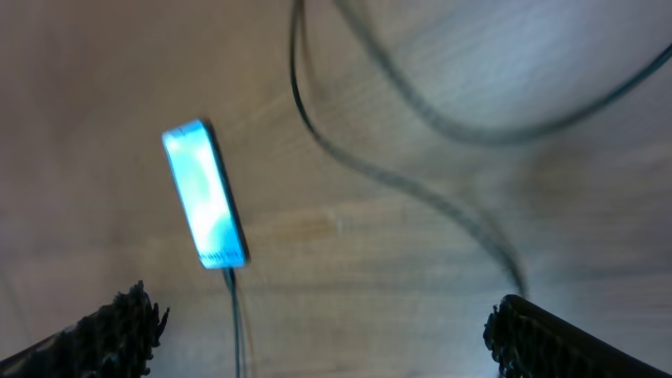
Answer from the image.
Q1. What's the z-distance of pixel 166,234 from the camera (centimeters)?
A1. Roughly 43.5 centimeters from the viewpoint.

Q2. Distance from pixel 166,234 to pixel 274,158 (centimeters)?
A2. 21.1 centimeters

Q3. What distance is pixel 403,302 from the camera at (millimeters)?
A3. 292 millimeters or so.

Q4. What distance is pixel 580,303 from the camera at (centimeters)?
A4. Looks like 22.8 centimeters.

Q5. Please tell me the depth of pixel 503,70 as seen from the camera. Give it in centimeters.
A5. Its depth is about 22.3 centimeters.

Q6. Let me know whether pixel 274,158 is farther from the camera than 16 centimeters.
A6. yes

